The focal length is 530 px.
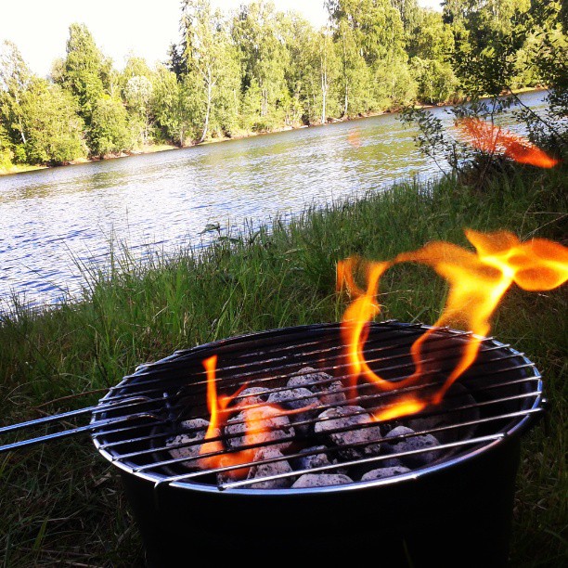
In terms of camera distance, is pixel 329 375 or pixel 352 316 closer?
pixel 329 375

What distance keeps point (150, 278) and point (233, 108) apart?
1704 inches

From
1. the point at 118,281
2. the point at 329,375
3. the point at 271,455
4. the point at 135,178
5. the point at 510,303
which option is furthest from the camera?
the point at 135,178

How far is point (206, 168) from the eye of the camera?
72.5 feet

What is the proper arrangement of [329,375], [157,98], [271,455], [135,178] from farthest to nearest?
[157,98]
[135,178]
[329,375]
[271,455]

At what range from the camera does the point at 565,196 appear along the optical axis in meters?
3.65

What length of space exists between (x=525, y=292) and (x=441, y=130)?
3197mm

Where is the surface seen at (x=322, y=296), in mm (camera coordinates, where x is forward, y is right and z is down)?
(3477, 254, 83)

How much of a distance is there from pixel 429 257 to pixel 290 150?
22030 mm

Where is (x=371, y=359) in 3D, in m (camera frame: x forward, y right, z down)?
(1.67, 0.28, 0.24)

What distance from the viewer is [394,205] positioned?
571 cm

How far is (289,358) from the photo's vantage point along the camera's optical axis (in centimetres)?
168

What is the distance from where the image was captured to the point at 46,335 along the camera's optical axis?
317cm

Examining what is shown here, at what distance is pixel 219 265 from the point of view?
3828mm

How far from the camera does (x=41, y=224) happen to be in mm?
13102

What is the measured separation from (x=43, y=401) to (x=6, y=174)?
40846 mm

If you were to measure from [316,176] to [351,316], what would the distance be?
40.6 feet

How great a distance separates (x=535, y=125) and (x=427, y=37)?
116ft

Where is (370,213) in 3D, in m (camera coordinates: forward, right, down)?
(5.33, 0.88, -0.71)

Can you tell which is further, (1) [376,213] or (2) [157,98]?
(2) [157,98]

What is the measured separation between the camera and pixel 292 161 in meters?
20.0

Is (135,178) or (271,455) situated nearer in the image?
(271,455)

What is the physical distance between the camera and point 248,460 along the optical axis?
1366mm
